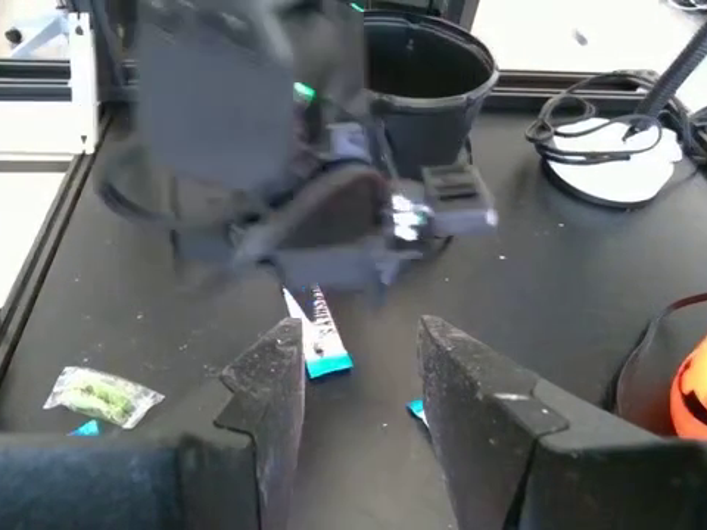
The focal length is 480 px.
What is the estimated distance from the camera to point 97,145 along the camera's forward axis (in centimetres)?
51.2

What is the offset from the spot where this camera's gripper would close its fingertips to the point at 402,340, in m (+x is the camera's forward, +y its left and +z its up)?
(0.279, -0.037, -0.043)

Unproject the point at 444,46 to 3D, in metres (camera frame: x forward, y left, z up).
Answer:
(0.482, -0.089, 0.218)

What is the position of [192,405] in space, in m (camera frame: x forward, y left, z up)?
(0.064, 0.022, -0.019)

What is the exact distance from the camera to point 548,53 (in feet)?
7.93

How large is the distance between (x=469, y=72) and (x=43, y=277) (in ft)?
1.41

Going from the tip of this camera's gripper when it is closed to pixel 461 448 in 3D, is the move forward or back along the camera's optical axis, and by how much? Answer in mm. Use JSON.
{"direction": "back", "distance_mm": 26}

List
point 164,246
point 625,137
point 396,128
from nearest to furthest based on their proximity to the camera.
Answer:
point 396,128 → point 164,246 → point 625,137

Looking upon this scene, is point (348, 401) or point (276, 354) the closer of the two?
point (276, 354)

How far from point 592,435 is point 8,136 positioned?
2.102 ft

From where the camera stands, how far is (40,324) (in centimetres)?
35.9

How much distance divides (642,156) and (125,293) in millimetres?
532

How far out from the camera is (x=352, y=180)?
206 mm

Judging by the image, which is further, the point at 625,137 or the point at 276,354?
the point at 625,137

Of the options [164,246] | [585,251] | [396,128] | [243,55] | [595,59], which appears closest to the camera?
[243,55]

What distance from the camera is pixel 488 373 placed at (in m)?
0.08

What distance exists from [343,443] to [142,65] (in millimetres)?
265

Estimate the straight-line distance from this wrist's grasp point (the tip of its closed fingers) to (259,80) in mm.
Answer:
94

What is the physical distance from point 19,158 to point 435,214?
475 millimetres

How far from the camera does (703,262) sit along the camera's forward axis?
485 mm

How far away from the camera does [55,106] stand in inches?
21.86

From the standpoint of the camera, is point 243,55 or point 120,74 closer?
point 243,55

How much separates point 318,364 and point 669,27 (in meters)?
3.32

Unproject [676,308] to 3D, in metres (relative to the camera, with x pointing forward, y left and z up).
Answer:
(0.441, -0.284, -0.038)

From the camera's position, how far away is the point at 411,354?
38.1 centimetres

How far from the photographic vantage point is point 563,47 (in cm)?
248.2

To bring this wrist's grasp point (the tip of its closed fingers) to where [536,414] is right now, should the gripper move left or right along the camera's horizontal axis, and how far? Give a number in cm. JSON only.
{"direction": "right", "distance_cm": 2.3}
